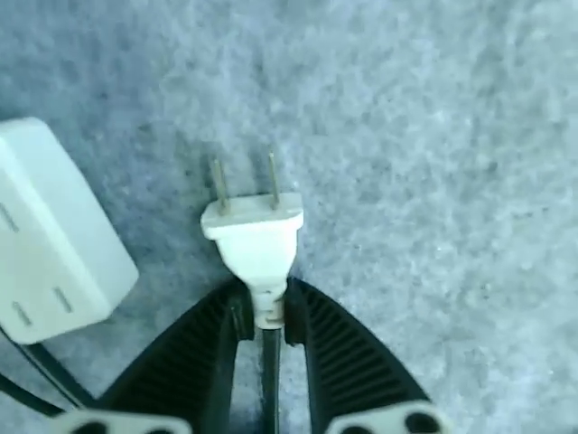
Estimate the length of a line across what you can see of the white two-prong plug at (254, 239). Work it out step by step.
Real size ≈ 2.4 cm
Opposite edges: (202, 229), (296, 247)
Size in pixels = √((296 − 202)² + (247 − 229)²) = 96 px
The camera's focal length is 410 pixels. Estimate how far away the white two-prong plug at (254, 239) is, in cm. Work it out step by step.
Depth = focal length × real size / size in pixels = 410 × 2.4 / 96 = 10.2 cm
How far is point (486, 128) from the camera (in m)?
0.096
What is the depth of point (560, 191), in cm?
10.2
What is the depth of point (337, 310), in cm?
10.7
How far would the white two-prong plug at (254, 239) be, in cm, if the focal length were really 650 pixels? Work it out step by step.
Depth = focal length × real size / size in pixels = 650 × 2.4 / 96 = 16.2 cm
